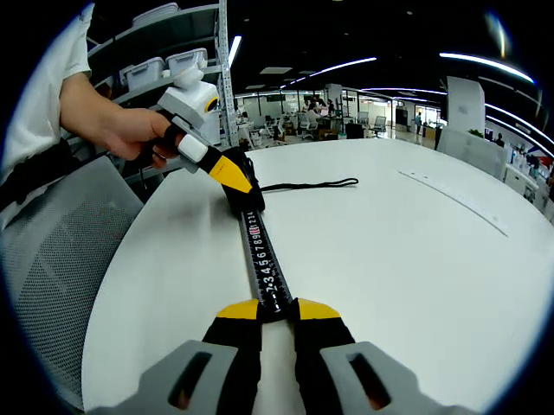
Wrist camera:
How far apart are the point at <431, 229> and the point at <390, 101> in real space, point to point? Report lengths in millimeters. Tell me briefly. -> Taking depth into account, the point at <431, 229> and the point at <390, 101> are 7302 mm apart.
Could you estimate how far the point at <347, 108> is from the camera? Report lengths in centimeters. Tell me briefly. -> From the lens, the point at <347, 108> is about 486.1 cm away.
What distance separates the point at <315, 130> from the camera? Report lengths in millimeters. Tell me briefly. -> From the lens, the point at <315, 130> is about 4662 mm away.
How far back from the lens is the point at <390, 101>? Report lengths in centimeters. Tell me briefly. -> The point at <390, 101> is at a depth of 481.3 cm.
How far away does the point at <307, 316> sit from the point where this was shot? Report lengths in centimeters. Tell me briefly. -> Relative to the camera, the point at <307, 316> sits at a depth of 8.4 cm.
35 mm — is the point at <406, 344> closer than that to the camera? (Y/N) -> N
